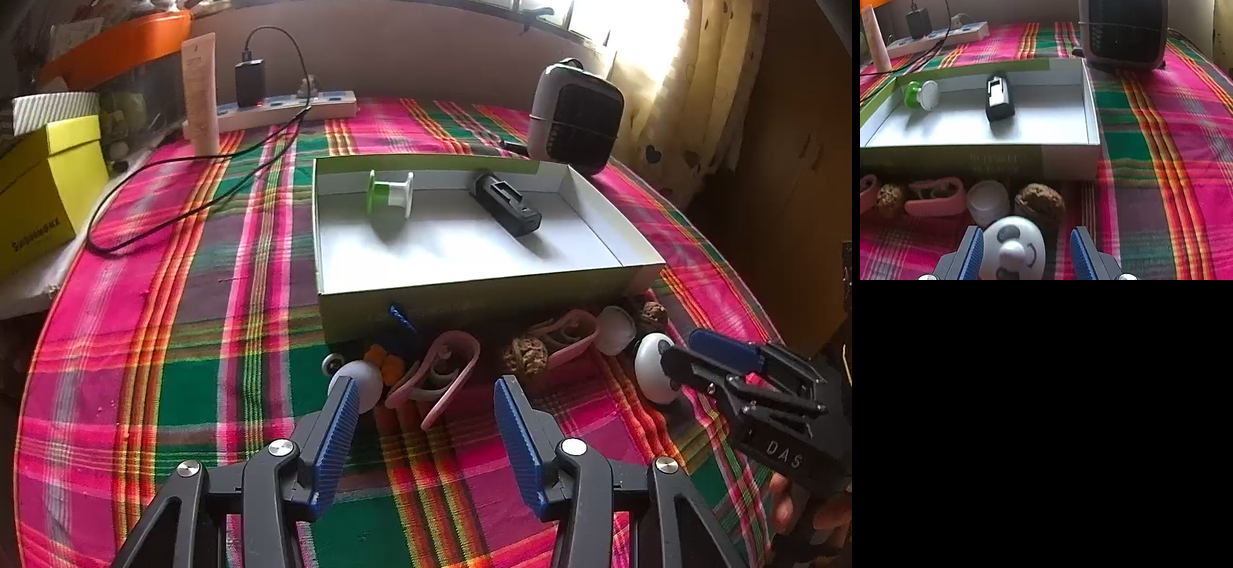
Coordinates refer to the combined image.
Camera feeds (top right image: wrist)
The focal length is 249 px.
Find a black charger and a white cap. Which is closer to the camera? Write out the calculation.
Black charger: at (999, 97), depth ≈ 23.0 cm
White cap: at (988, 207), depth ≈ 15.1 cm
Compare the depths: 15.1 < 23.0
Closer to the camera: white cap
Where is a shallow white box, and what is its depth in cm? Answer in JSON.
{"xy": [1067, 164], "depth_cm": 16.5}
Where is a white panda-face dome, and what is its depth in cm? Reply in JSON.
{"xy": [1014, 257], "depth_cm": 11.9}
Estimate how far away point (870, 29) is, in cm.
34.5
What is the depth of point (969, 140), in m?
0.223
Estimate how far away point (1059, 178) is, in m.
0.175
